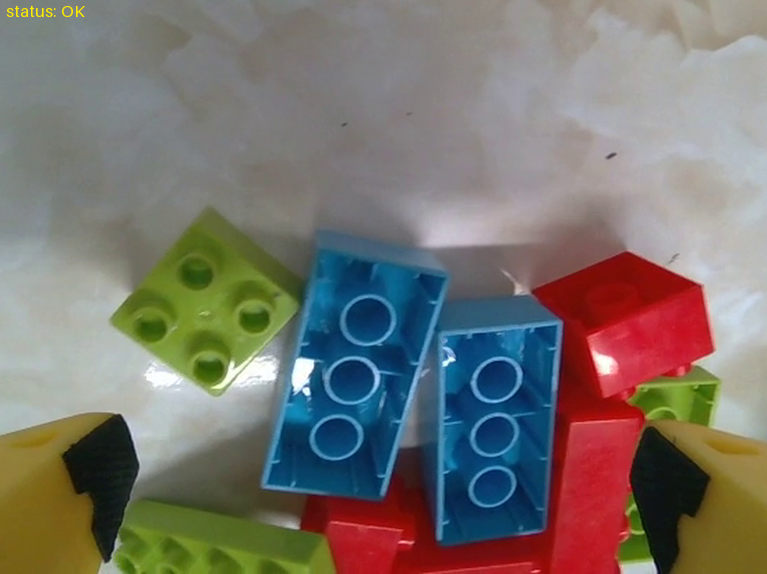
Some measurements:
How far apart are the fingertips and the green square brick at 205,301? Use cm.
5.5 centimetres
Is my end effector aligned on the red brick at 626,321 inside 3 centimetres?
no
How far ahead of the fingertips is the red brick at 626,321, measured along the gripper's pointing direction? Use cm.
3.9 centimetres
